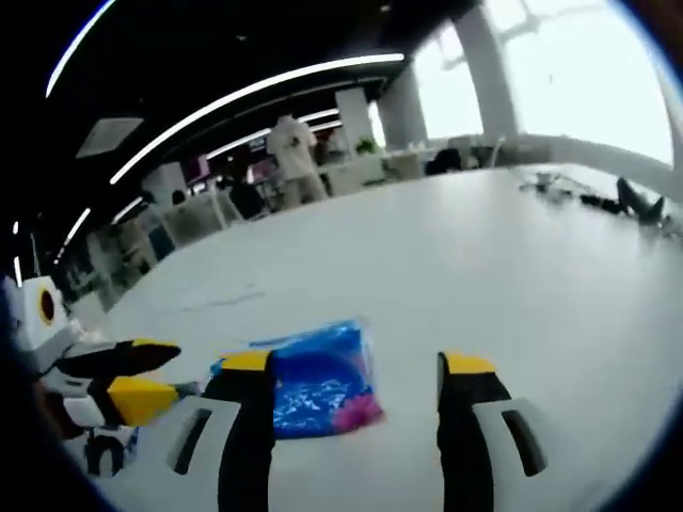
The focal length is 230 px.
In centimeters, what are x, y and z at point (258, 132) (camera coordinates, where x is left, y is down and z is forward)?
(234.5, -308.9, 479.1)

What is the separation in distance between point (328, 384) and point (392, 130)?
6130 mm

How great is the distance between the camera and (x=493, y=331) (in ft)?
0.55

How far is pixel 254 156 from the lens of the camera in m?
2.87

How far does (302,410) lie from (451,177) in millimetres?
849

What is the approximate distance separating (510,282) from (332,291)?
0.22 m

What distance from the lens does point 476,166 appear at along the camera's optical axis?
203.4cm

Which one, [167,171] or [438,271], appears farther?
[167,171]

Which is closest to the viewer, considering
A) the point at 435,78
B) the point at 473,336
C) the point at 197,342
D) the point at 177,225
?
the point at 473,336

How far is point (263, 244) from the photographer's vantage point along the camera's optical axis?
546 millimetres

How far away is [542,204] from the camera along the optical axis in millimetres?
378

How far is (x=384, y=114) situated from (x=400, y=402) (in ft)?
21.30

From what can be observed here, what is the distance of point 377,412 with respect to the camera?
0.12 metres

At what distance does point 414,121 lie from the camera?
3891mm

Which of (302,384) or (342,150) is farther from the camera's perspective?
(342,150)

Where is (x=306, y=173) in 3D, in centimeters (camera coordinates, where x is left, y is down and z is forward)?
(49.5, -90.3, 236.5)

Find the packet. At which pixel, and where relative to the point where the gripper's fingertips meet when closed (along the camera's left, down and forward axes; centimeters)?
[315, 389], offset (3.9, 4.6, 2.0)

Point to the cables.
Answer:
(630,203)

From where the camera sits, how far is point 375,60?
283.4 centimetres
